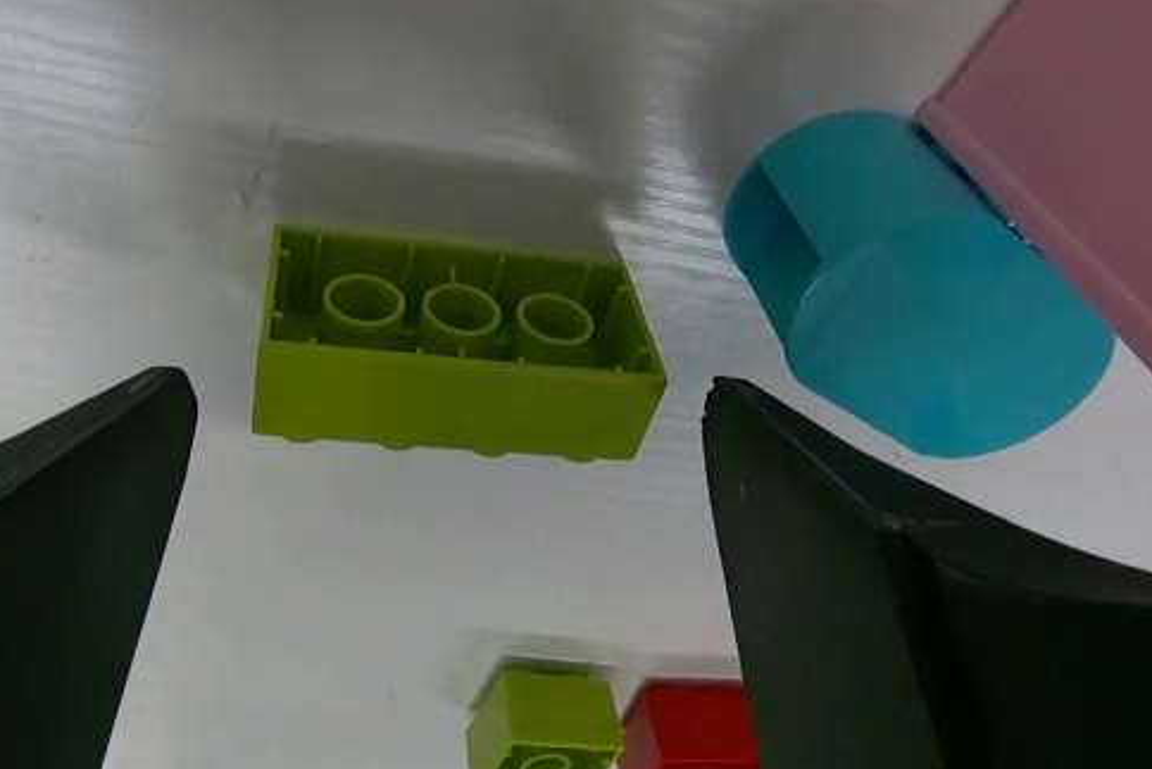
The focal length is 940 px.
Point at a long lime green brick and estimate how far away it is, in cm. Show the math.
Location: (396, 341)
Edges: (265, 330), (663, 368)
Size in pixels = √((663 - 265)² + (368 - 330)²) = 400 px
Physical size ≈ 6.3 cm
Depth = focal length × physical size / size in pixels = 940 × 6.3 / 400 = 14.8 cm
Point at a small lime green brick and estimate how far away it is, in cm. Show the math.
Location: (546, 734)
Edges: (467, 731), (622, 740)
Size in pixels = √((622 - 467)² + (740 - 731)²) = 155 px
Physical size ≈ 4.2 cm
Depth = focal length × physical size / size in pixels = 940 × 4.2 / 155 = 25.5 cm
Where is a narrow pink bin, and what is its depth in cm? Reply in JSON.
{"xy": [1088, 113], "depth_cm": 12.7}
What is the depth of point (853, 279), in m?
0.14
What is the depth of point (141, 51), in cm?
13.9
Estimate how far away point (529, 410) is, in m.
0.15
